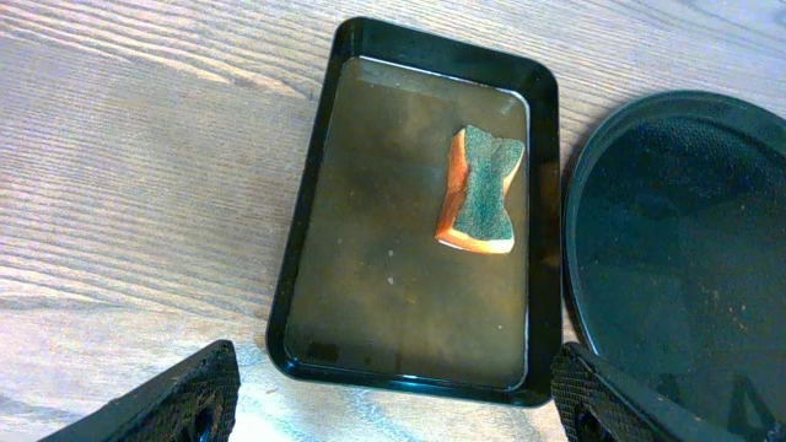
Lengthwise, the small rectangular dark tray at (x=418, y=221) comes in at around 0.274 meters.
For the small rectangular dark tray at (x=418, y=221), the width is 0.195 meters.
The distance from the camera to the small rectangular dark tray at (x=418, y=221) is 0.309 meters.
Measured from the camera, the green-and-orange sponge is 0.299 meters away.
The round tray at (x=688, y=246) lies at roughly 0.351 meters from the camera.
